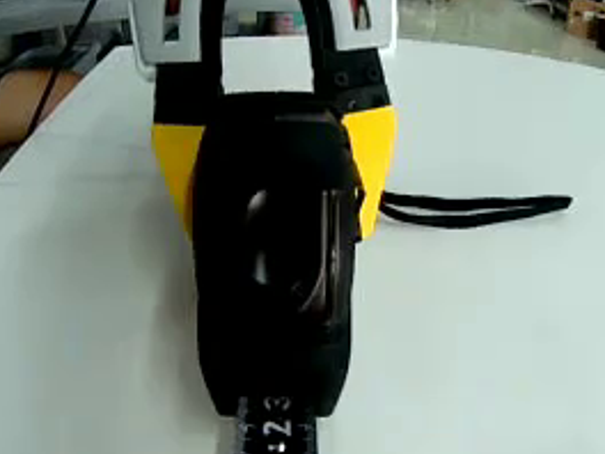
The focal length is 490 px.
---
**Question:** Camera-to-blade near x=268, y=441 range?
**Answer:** Roughly 4.8 inches from the viewpoint.

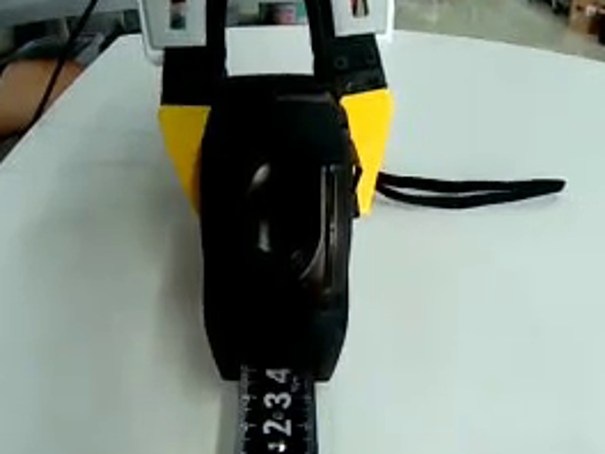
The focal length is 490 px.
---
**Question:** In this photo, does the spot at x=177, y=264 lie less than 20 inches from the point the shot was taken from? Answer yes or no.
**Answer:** Yes

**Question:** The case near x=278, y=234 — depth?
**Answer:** I'd estimate 5.2 inches.

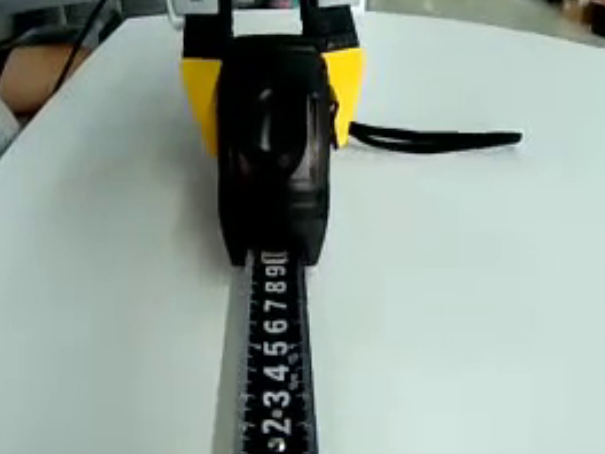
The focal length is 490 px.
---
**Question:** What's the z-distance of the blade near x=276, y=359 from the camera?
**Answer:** 5.8 inches or so.

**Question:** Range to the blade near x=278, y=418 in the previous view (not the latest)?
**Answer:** 5.1 inches from the camera.

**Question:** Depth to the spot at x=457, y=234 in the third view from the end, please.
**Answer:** 9.2 inches.

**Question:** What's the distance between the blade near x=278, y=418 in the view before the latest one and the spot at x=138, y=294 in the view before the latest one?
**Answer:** 3.7 inches

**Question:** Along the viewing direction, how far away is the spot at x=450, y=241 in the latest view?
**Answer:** That's 9.2 inches.

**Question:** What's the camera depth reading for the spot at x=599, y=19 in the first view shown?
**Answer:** Looks like 128.8 inches.

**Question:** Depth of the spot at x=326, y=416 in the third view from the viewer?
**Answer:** 6.3 inches.

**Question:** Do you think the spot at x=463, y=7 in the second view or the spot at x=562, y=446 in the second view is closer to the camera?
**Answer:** It's the spot at x=562, y=446 in the second view.

